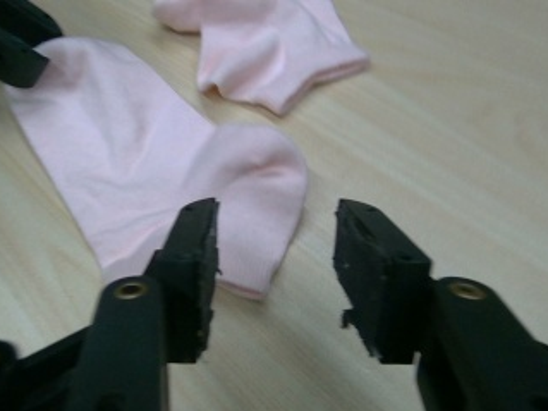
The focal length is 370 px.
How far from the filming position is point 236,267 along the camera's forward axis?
0.15 m

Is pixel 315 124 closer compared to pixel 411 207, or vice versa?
pixel 411 207

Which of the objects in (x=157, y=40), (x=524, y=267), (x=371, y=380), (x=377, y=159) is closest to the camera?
(x=371, y=380)

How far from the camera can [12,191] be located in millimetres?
168

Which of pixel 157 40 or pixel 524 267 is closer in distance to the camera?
pixel 524 267

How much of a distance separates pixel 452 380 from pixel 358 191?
0.11 m

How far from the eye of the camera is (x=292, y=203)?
0.16 metres

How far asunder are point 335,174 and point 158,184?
0.08 meters

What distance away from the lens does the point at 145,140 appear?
0.598 ft

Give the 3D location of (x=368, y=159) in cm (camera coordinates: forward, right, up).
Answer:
(17.7, 4.3, 2.1)

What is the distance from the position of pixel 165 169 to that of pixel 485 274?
14.2cm

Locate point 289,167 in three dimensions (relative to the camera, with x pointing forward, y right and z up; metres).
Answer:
(0.157, 0.006, 0.016)

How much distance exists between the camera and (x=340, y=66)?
196 millimetres

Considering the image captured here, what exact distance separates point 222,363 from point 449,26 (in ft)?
0.71

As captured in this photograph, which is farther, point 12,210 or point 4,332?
point 12,210

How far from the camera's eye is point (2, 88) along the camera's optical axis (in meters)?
0.20

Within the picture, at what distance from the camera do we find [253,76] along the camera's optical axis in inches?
7.58

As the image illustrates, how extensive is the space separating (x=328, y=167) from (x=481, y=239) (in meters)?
0.07

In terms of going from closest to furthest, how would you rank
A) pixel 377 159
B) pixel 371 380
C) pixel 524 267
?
1. pixel 371 380
2. pixel 524 267
3. pixel 377 159

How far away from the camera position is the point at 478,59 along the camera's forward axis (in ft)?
0.68

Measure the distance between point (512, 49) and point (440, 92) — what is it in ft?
0.18

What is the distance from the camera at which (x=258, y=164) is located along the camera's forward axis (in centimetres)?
15.4

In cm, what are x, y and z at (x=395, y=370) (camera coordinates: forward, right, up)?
(13.4, 4.2, -5.8)
